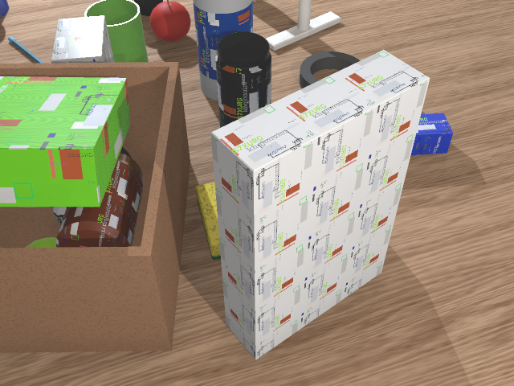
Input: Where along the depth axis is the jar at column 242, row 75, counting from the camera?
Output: 79.4 centimeters
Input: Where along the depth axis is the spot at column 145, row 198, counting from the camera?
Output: 80.1 centimeters
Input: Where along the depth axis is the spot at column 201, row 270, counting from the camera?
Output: 72.1 centimeters
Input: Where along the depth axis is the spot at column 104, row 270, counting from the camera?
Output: 53.9 centimeters
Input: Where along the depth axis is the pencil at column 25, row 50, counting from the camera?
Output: 104.1 centimeters
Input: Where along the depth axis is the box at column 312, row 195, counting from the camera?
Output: 50.6 centimeters
